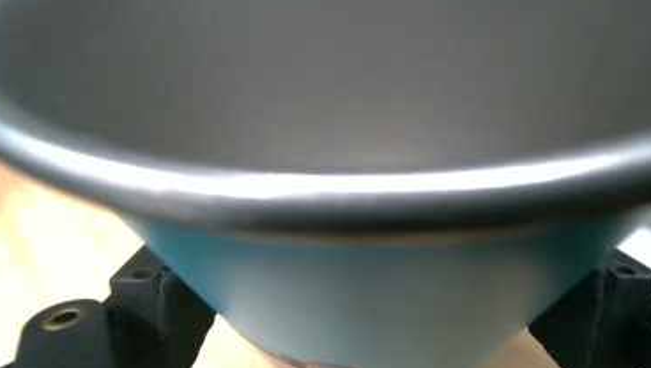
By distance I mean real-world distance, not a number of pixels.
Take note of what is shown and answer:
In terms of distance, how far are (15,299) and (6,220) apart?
0.069 meters

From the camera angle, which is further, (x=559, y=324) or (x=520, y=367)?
(x=520, y=367)

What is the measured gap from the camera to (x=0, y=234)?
0.247 m

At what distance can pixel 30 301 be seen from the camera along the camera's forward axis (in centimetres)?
21.3

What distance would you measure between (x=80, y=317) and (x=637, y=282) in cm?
9.2

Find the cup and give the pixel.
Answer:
[377,292]

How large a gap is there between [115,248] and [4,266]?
0.068m

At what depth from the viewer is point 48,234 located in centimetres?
24.3

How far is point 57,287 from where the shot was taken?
21.8cm

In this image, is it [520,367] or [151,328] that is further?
[520,367]

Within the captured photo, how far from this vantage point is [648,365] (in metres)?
0.063

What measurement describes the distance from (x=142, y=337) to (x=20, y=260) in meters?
0.225

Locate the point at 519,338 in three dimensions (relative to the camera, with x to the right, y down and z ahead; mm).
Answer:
(92, 73, 178)

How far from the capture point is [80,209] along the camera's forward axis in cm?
25.6

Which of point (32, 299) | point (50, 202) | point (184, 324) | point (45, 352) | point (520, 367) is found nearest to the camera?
point (45, 352)

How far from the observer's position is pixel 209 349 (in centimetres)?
18.6

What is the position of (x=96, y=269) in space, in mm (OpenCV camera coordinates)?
(-134, 50, 223)

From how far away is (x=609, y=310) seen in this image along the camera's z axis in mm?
65
